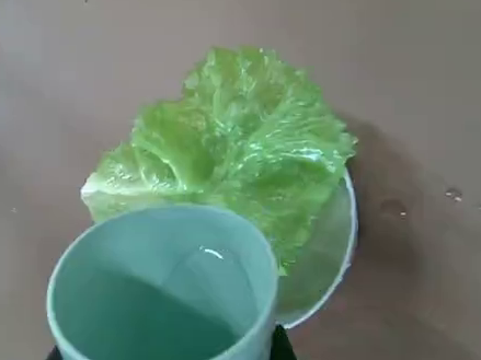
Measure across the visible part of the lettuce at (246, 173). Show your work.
Real size ≈ 10.6 cm
Opposite edges: (143, 111), (316, 216)
Size in the image = √((316 - 143)² + (216 - 111)²) = 202 px
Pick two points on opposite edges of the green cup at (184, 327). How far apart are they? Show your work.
Real size ≈ 5.8 cm
Opposite edges: (50, 327), (273, 327)
Size in the image = 273 - 50 = 223 px
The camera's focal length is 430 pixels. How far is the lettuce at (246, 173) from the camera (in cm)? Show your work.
Depth = focal length × real size / size in the image = 430 × 10.6 / 202 = 22.6 cm
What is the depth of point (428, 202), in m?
0.217
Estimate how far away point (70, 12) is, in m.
0.436
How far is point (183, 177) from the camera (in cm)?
23.6
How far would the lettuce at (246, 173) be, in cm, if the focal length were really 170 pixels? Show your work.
Depth = focal length × real size / size in the image = 170 × 10.6 / 202 = 8.9 cm
